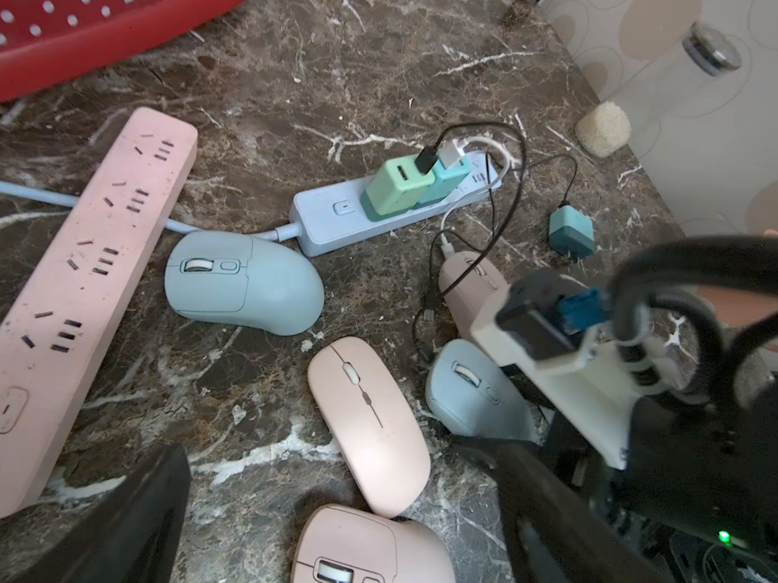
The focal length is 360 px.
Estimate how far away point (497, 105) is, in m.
0.480
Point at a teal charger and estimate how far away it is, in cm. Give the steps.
Position in the image: (571, 227)
Edges: (571, 206), (571, 256)
Apparent span = 256 − 206 = 50 px
Real span ≈ 5.3 cm
Distance = focal length × real span ÷ apparent span = 360 × 5.3 ÷ 50 = 38.2 cm
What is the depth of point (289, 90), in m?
0.356
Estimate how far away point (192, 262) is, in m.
0.231
